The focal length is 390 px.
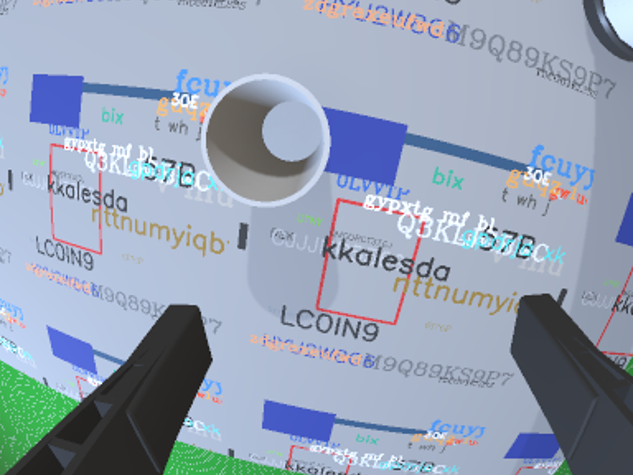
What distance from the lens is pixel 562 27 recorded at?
0.213 m

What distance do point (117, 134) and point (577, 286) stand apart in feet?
1.343

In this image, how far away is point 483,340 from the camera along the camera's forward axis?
0.305 metres

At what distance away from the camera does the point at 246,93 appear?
0.667ft

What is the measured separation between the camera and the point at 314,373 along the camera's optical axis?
337 mm

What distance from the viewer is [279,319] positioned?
32.2 cm

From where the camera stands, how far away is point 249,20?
245 millimetres

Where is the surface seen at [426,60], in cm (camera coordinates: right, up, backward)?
(7.3, 12.2, -23.9)

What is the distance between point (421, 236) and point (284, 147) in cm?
12.0

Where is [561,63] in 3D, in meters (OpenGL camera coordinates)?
(0.176, 0.129, -0.223)

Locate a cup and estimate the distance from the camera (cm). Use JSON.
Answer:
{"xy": [266, 141], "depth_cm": 26.9}

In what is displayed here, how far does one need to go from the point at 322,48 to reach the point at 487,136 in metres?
0.132

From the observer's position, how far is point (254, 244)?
0.990 ft

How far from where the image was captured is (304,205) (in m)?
0.286

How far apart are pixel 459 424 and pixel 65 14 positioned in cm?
54.0
